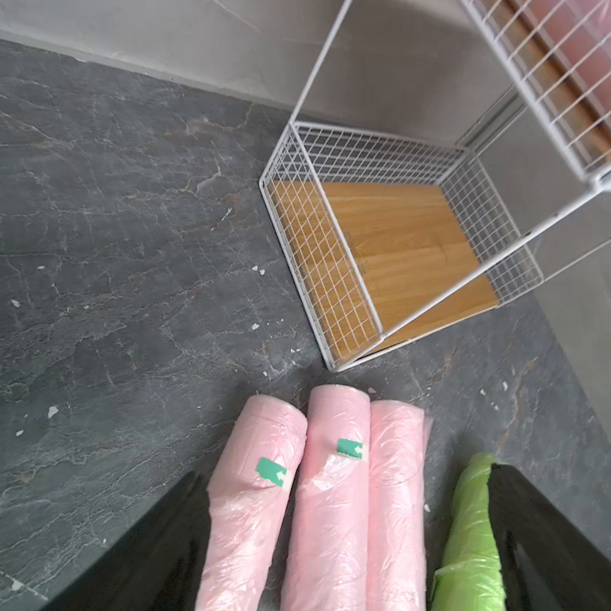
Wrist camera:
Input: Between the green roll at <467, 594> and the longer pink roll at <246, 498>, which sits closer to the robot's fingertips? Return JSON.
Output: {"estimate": "longer pink roll"}
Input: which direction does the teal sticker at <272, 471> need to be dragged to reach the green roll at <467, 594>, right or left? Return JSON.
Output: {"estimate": "right"}
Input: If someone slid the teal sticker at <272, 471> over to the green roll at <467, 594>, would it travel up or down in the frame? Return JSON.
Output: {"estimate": "down"}
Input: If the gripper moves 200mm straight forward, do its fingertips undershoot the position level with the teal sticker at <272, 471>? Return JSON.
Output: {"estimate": false}
